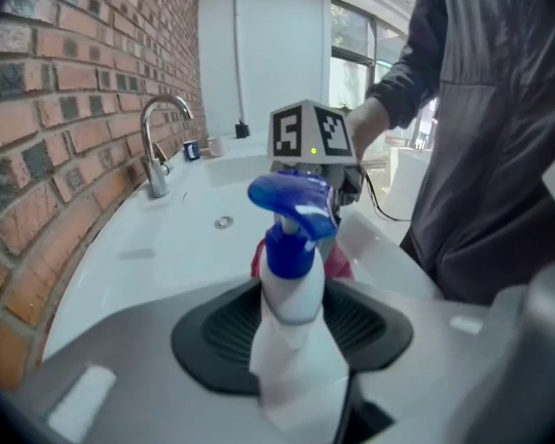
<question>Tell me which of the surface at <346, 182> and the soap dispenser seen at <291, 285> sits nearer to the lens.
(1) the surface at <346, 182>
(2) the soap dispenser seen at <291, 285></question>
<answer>(2) the soap dispenser seen at <291, 285></answer>
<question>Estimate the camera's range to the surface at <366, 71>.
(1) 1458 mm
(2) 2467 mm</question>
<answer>(1) 1458 mm</answer>
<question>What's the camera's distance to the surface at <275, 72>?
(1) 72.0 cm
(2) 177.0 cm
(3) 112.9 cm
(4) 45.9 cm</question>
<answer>(3) 112.9 cm</answer>
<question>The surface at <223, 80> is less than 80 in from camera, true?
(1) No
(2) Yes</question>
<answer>(2) Yes</answer>
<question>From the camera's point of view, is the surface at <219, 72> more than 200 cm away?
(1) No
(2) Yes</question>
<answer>(1) No</answer>
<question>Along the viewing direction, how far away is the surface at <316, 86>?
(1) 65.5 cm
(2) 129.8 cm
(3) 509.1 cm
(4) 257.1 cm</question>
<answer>(2) 129.8 cm</answer>
